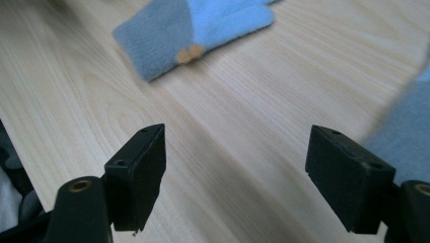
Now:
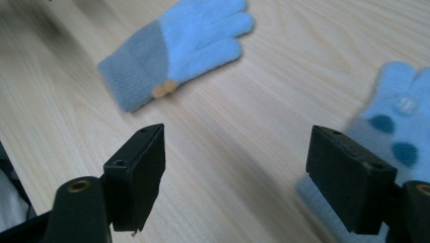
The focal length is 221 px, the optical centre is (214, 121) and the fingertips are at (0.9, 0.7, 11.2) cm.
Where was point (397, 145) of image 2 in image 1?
out of view
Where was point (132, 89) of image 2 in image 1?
[153, 54]
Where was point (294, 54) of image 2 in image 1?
[332, 21]
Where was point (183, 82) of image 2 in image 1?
[209, 49]
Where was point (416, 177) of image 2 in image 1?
out of view
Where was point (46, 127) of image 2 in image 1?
[51, 99]
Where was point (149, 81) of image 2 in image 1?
[172, 46]
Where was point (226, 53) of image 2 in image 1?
[257, 19]
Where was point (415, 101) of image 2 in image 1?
out of view
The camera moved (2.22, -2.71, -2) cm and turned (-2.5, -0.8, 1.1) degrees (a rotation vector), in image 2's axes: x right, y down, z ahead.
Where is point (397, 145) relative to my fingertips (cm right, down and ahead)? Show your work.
Match in image 1: out of view, so can't triangulate
Depth ≈ 12.7 cm
Right of the camera = (x - centre x) × depth / focal length = (397 - 214) × 12.7 / 221 = 10.5 cm
Down from the camera = (y - centre y) × depth / focal length = (145 - 121) × 12.7 / 221 = 1.4 cm
Offset = (right, down, depth) - fingertips = (10.5, 1.4, 12.7) - (0.9, 0.7, 11.2) = (9.6, 0.7, 1.5) cm
If I closed now, would that point be between the fingertips? no
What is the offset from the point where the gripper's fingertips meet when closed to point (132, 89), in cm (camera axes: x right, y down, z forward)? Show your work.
Match in image 1: (153, 54)
Lens distortion: small
Without the rotation = (153, 54) rotated by (2.5, 0.8, -1.1) degrees = (154, 45)
Disparity in y = 45 - 89 = -44 px
Pixels from centre = 45 - 121 = -76 px
Depth = (focal length × move down - pixels from centre × move ahead) / disparity = (221 × (-2.71) - (-76) × (-2)) / (-44) = (-598.91 - 152) / (-44) = -750.91 / (-44) = 17.1 cm
Right of the camera = (x - centre x) × depth / focal length = (132 - 214) × 17.1 / 221 = -6.3 cm
Down from the camera = (y - centre y) × depth / focal length = (89 - 121) × 17.1 / 221 = -2.5 cm
Offset = (right, down, depth) - fingertips = (-6.3, -2.5, 17.1) - (0.9, 0.7, 11.2) = (-7.2, -3.2, 5.9) cm
If I closed now, would that point be between the fingertips? no
